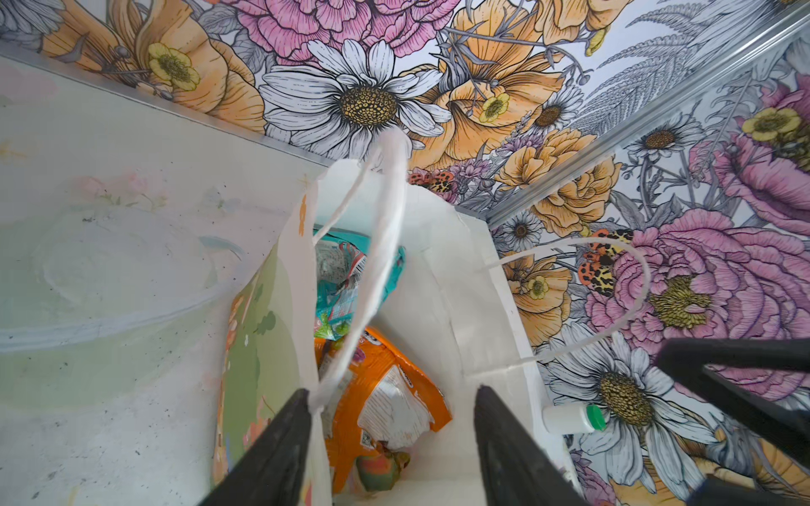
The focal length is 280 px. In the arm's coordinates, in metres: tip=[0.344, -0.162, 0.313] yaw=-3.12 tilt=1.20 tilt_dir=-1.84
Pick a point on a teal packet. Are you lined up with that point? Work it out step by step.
Teal packet: pixel (341, 250)
Spot straight below the gripper: (215, 451)
Gap right in the picture ≈ 0.016 m
Gap up in the picture ≈ 0.118 m
Picture right, in the arm's axes = (cos(yaw), sin(yaw)) = (cos(-3.12), sin(-3.12)) = (-1.000, -0.022)
Picture up, in the arm's axes = (-sin(yaw), cos(yaw)) = (0.022, -1.000)
Move = gap right · picture right + gap up · picture up = 0.016 · (-1.000, -0.022) + 0.118 · (0.022, -1.000) = (-0.013, -0.118) m
Goal = tip + move = (0.344, -0.162) + (-0.013, -0.118) = (0.331, -0.280) m
Length of the move = √((-0.013)² + (-0.118)²) = 0.119 m
Lined up (within 0.02 m)? 0.119 ≥ 0.02, so no
